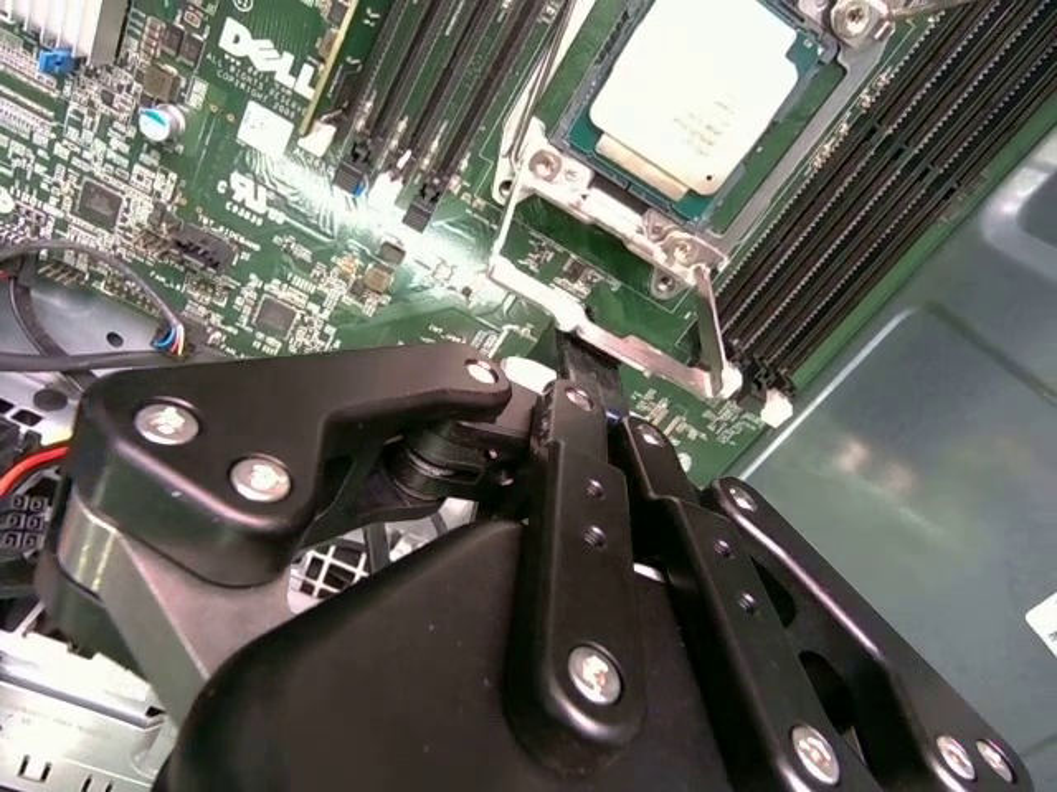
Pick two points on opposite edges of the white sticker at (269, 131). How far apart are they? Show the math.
Actual span ≈ 1.3 cm
Edges: (244, 120), (287, 140)
Span in the image = √((287 − 244)² + (140 − 120)²) = 47 px
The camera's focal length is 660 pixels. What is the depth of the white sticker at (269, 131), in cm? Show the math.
Depth = focal length × actual span ÷ span in the image = 660 × 1.3 ÷ 47 = 18.3 cm
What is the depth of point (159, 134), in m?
0.174
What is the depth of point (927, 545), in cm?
15.5
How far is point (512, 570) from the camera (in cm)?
8.1
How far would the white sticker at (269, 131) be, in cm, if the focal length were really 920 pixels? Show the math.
Depth = focal length × actual span ÷ span in the image = 920 × 1.3 ÷ 47 = 25.4 cm
